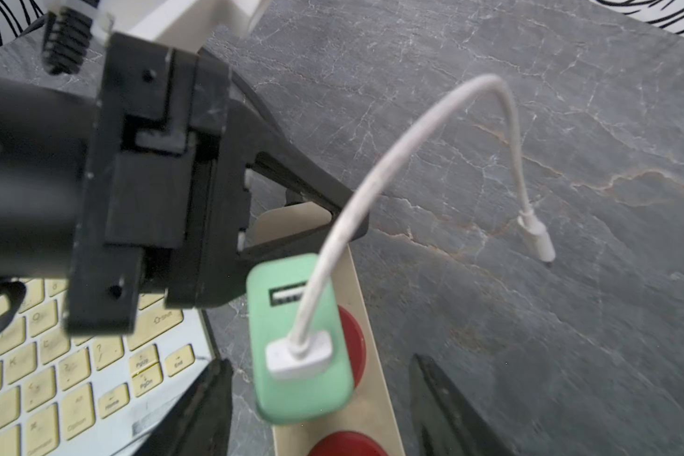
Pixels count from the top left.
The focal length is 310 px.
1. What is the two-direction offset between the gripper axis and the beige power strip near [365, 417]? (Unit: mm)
16 millimeters right, 33 millimeters down
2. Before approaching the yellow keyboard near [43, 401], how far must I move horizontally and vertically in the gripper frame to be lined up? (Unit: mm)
136 millimeters left, 66 millimeters down
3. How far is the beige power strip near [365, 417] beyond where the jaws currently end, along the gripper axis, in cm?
0.7 centimeters
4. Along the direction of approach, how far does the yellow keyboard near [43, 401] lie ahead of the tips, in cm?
3.1 centimeters
